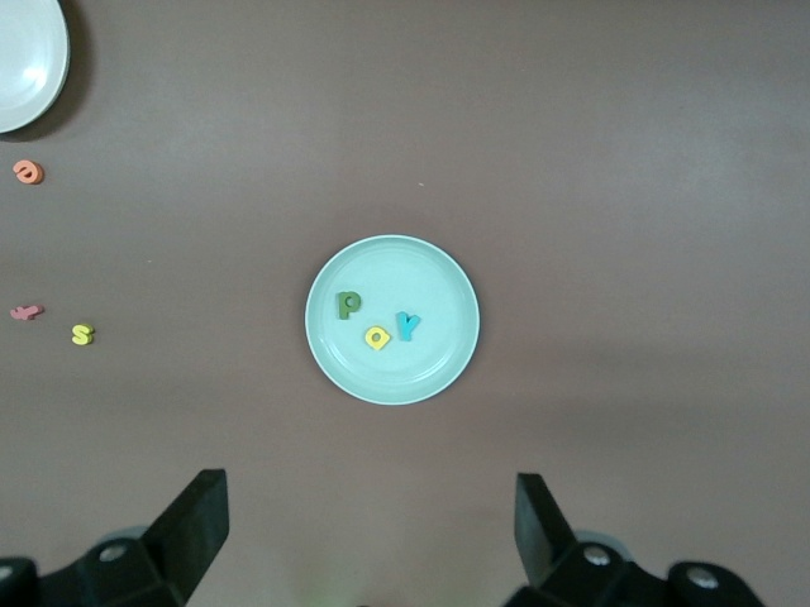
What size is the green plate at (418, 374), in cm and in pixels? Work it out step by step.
Physical size ≈ 20.0 cm
Edge pixels: (305, 320), (480, 320)
Apparent size = 480 - 305 = 175 px
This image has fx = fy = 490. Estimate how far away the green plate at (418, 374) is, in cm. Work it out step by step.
Distance from the camera = focal length · physical size / apparent size = 490 · 20.0 / 175 = 56.0 cm
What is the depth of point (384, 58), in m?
0.532
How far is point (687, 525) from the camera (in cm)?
62.5
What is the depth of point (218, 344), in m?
0.593
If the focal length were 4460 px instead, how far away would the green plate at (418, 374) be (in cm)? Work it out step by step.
Distance from the camera = focal length · physical size / apparent size = 4460 · 20.0 / 175 = 509.7 cm
